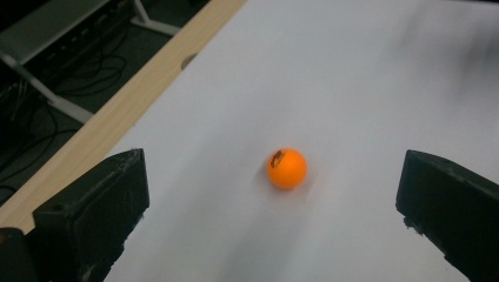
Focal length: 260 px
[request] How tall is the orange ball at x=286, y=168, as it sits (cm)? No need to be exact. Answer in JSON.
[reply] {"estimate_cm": 4}
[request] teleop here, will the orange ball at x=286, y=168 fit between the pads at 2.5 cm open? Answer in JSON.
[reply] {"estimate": false}
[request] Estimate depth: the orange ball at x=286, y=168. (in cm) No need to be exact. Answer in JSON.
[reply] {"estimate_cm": 25}
